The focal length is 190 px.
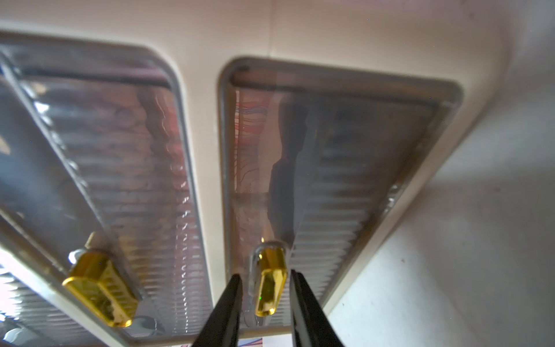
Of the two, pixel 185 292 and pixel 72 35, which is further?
pixel 185 292

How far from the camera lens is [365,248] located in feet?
0.318

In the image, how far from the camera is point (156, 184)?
0.205 ft

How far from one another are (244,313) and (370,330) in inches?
2.95

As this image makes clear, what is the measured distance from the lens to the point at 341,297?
134mm

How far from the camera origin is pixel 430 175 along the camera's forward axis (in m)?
0.072

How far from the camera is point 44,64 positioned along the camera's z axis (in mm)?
42

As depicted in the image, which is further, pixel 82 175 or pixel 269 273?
pixel 269 273

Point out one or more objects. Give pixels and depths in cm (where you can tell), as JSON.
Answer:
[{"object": "lowest drawer", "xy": [345, 180]}, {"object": "gold handle", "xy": [270, 288], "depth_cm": 9.0}]

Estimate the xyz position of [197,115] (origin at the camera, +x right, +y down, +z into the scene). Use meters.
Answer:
(-0.019, -0.014, 0.051)

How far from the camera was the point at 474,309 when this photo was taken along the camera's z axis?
6.5cm

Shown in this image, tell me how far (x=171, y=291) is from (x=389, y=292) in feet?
0.373

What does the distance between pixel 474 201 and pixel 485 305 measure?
31mm

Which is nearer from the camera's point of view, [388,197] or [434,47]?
[434,47]

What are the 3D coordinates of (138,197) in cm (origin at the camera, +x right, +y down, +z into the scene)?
(-4.3, 0.7, 6.5)

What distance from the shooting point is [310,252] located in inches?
3.72

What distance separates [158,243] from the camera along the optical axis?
0.079m
